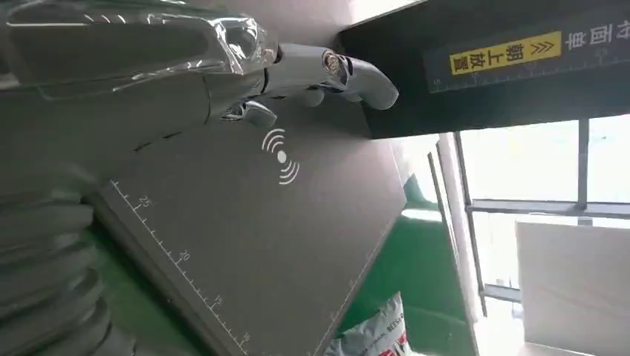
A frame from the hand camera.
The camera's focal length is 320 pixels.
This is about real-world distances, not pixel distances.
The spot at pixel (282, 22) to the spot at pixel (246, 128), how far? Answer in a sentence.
As the crow flies, the spot at pixel (282, 22) to the spot at pixel (246, 128) is 12.2 cm.
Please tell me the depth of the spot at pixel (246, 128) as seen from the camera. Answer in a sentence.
The distance from the camera to the spot at pixel (246, 128) comes out to 28.3 cm.
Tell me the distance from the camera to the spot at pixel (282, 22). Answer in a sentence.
From where the picture was taken, the spot at pixel (282, 22) is about 32.1 cm away.
